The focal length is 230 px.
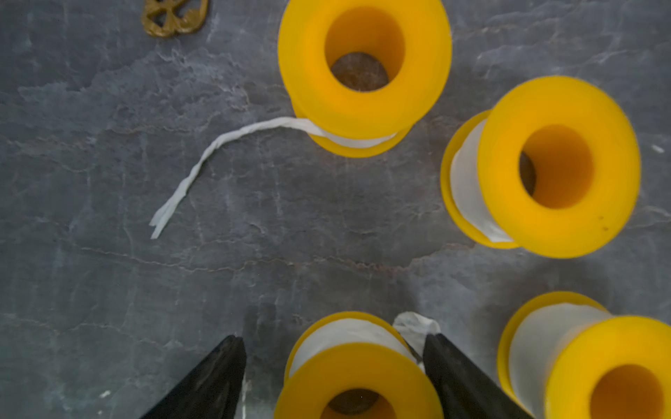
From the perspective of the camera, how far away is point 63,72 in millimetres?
100

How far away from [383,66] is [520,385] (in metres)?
0.137

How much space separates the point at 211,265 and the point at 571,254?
0.135 m

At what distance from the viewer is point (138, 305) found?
0.331ft

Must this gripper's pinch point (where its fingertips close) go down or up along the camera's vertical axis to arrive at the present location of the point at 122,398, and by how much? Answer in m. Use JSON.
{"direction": "down", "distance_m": 0.025}

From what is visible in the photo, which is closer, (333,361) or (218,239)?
(333,361)

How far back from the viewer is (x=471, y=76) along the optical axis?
103 millimetres

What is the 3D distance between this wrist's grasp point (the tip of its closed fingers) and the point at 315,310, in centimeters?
1.5

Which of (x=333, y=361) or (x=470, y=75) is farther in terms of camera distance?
(x=470, y=75)

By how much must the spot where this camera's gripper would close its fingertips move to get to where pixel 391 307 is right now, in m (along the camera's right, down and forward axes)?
(0.025, -0.011, 0.008)

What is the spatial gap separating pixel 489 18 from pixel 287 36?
0.301 feet

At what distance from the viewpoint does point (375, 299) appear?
103 millimetres

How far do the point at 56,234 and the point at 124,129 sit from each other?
51 mm

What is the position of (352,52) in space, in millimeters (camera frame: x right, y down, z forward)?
(8, -64, 101)

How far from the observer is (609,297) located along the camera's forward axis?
0.105 metres

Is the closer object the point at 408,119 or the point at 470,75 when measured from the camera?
the point at 408,119

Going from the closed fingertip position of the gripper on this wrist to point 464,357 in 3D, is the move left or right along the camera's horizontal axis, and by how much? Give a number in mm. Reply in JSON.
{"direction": "right", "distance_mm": 43}

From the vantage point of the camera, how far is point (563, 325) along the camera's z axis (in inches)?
3.45

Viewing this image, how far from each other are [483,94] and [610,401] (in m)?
0.127

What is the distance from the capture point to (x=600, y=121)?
0.080 metres

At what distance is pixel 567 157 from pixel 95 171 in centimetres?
18.9

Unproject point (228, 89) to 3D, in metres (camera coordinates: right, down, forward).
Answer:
(-0.045, -0.049, 0.101)

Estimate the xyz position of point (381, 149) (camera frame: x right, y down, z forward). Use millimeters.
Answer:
(21, -25, 101)

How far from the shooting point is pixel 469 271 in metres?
0.104

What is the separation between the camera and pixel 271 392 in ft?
0.335
